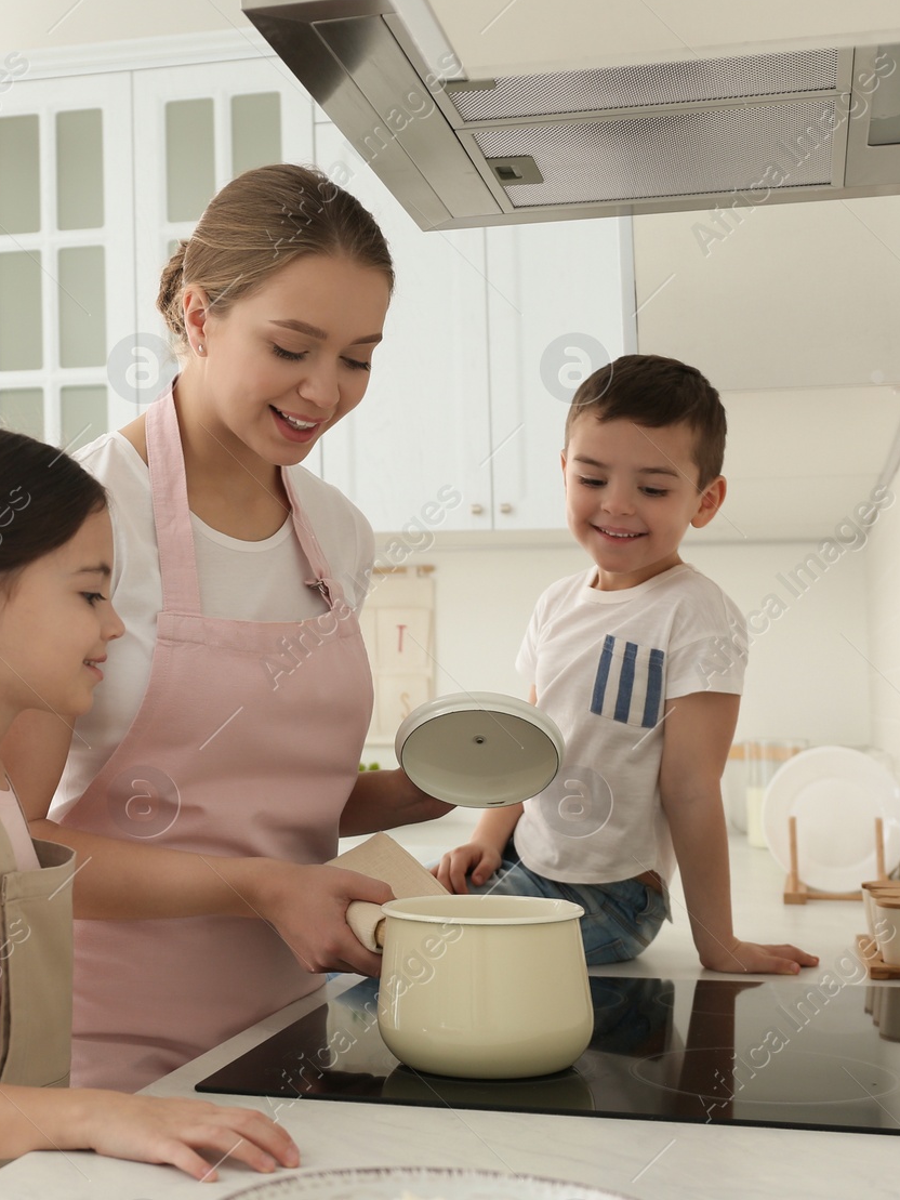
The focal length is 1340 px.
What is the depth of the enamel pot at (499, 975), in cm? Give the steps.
Edge pixels: (378, 994), (590, 994)
Real span ≈ 12.5 cm
Apparent span = 590 - 378 = 212 px
Depth = focal length × real span / apparent span = 1340 × 12.5 / 212 = 79.0 cm
